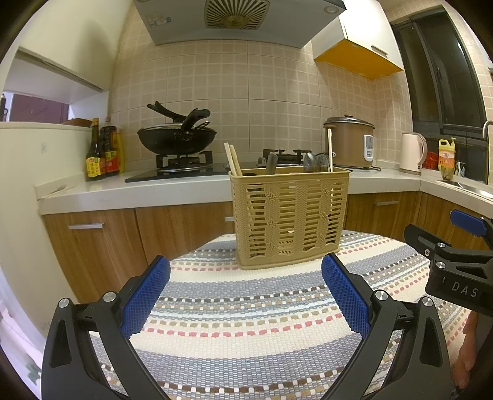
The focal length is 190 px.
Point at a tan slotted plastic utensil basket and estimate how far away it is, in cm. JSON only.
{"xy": [288, 214], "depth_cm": 27.0}
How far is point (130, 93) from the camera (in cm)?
79.1
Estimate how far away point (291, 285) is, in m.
0.246
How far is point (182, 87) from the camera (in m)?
0.849
